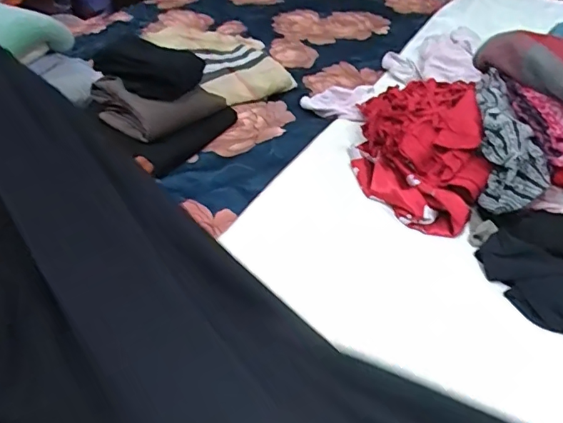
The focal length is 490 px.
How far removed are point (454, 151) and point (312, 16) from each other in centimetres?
70.3

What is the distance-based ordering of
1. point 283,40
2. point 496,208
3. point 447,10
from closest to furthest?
point 496,208
point 283,40
point 447,10

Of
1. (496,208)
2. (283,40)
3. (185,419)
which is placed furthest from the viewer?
(283,40)

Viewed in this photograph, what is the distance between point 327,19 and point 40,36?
0.697m

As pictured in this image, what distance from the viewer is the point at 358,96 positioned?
0.868 meters

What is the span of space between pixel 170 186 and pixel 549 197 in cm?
52.0

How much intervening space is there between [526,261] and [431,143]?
0.219 metres

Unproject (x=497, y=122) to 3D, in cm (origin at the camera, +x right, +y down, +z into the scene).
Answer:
(29.2, -12.0, 66.4)

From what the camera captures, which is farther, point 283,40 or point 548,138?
point 283,40

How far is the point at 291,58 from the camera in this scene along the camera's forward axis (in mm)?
1117

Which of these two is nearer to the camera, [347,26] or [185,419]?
[185,419]

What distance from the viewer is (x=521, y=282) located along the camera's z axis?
590 millimetres

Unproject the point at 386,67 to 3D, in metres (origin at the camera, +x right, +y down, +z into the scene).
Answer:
(0.215, -0.295, 1.009)

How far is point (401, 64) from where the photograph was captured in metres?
0.988

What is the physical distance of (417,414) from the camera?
290 mm

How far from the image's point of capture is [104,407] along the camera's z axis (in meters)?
0.392

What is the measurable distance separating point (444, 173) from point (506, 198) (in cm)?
9.1

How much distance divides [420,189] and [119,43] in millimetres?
586

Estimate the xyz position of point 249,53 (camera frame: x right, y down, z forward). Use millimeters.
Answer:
(-63, -309, 964)

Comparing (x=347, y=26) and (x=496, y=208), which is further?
(x=347, y=26)

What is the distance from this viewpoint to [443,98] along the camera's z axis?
0.748 m

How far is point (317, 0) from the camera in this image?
51.02 inches

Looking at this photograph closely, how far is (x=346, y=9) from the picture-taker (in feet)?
4.138
